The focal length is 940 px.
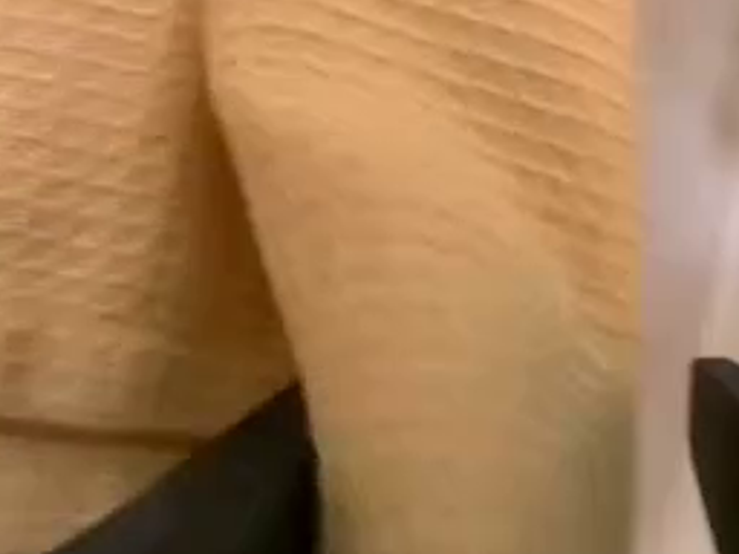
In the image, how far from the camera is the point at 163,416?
12.4cm

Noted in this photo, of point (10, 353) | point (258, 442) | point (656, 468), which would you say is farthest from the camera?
point (656, 468)

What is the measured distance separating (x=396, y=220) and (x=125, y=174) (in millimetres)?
43

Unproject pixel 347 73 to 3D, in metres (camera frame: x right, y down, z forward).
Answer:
(-0.002, -0.022, 0.099)

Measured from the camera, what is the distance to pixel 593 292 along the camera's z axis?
0.104m

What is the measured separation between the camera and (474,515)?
0.304ft

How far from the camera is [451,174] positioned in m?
0.099

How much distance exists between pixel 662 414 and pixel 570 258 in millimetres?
86

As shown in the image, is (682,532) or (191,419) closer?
(191,419)

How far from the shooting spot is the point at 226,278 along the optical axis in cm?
12.6

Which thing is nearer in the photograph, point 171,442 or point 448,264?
point 448,264

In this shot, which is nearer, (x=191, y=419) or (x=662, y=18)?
(x=191, y=419)

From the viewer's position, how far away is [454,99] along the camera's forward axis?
0.101 metres

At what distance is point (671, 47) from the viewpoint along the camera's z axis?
0.184 metres

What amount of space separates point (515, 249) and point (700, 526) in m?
0.106

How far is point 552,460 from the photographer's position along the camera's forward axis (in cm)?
9.8

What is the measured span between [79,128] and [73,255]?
0.016 meters

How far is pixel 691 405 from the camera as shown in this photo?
0.105m

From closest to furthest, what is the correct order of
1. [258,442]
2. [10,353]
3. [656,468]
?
[258,442] < [10,353] < [656,468]

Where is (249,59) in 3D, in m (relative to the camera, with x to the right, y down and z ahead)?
(-0.013, -0.023, 0.100)

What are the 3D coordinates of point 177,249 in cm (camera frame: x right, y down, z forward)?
(-2.5, -0.4, 12.3)

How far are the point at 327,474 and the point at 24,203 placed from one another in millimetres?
54

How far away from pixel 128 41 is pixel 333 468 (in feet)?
0.210
